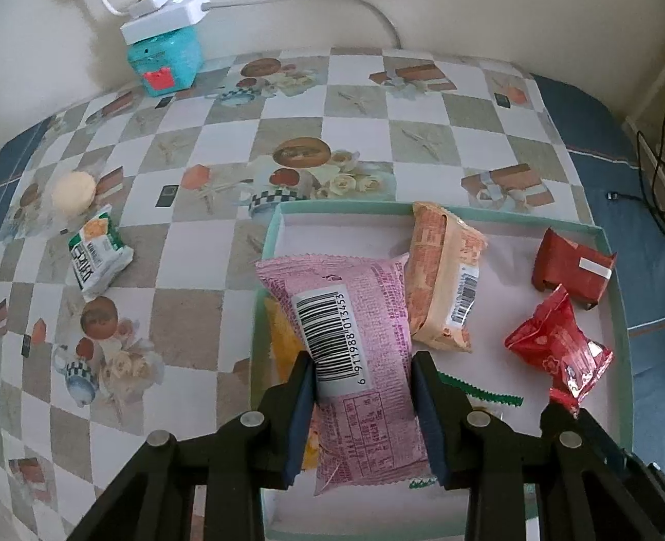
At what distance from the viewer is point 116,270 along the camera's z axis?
0.745 ft

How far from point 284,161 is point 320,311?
20.0 centimetres

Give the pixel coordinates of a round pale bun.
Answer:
[73, 191]

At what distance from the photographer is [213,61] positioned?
347mm

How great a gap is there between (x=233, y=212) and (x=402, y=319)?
0.627 feet

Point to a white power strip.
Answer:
[167, 17]

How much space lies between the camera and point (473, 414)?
72 millimetres

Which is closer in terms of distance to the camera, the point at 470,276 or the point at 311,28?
the point at 470,276

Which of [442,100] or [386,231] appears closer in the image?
[386,231]

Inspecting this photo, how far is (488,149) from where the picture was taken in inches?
10.61

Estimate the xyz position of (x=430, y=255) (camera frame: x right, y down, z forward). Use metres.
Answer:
(0.060, -0.009, 0.187)

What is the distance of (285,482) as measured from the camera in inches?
2.47

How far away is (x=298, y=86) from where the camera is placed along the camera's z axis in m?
0.312

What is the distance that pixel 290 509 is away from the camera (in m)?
0.166

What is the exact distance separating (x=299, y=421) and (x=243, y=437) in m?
0.019

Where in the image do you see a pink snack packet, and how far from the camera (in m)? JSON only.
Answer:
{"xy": [347, 338], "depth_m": 0.103}

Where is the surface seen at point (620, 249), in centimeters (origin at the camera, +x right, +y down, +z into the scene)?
(30.1, -2.6, 22.8)

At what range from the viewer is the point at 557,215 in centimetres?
24.2

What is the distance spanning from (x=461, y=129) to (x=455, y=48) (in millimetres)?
175

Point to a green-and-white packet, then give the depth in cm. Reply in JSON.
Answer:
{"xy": [95, 255], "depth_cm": 21.5}

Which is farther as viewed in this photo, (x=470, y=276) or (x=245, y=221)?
(x=245, y=221)

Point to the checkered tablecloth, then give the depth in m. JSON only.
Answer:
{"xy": [198, 214], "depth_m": 0.252}
